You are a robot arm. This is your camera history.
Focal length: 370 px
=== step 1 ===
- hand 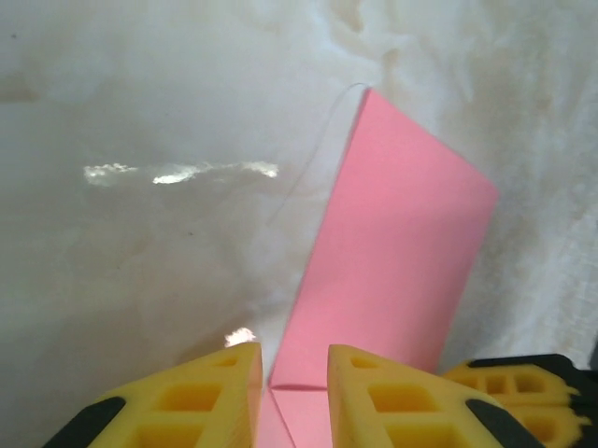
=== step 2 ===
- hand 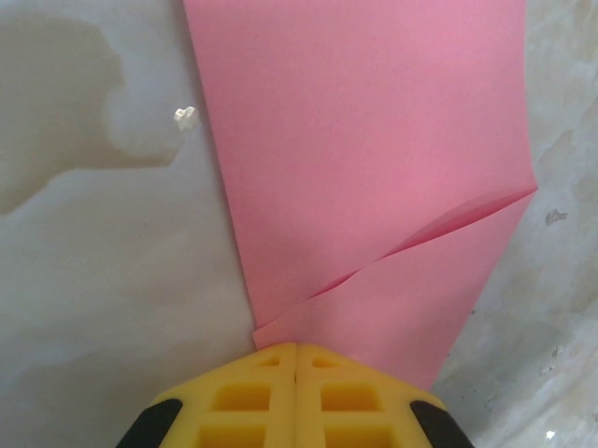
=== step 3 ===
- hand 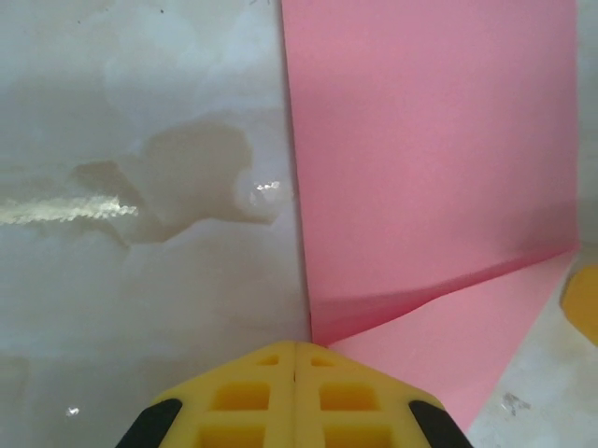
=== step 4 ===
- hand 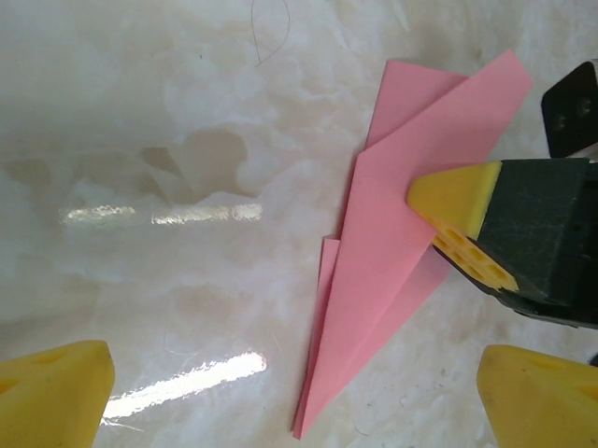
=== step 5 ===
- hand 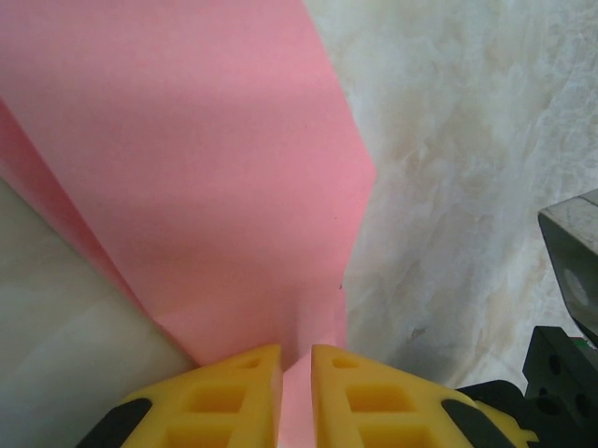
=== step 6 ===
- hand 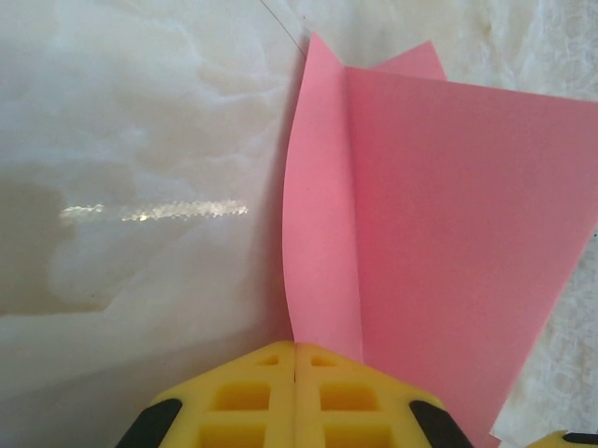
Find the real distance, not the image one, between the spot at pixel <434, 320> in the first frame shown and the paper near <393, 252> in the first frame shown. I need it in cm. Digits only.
5.0
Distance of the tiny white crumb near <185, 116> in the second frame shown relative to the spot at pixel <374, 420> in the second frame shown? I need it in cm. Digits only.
6.2
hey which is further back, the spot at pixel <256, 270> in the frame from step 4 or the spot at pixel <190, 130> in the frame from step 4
spot at pixel <256, 270> in the frame from step 4
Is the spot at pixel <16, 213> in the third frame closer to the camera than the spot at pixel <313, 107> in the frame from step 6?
Yes
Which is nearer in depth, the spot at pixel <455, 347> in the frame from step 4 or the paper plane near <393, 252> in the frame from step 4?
paper plane near <393, 252> in the frame from step 4
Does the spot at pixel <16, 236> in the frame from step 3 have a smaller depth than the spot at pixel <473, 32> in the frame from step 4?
Yes
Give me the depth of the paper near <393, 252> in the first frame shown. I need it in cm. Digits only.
13.5
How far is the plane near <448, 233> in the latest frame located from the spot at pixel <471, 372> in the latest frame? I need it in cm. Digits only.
4.1
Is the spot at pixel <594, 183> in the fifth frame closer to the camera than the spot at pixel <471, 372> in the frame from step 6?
No
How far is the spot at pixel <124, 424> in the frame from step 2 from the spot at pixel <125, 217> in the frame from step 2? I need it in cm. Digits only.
4.5
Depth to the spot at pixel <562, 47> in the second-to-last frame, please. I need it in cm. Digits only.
21.2
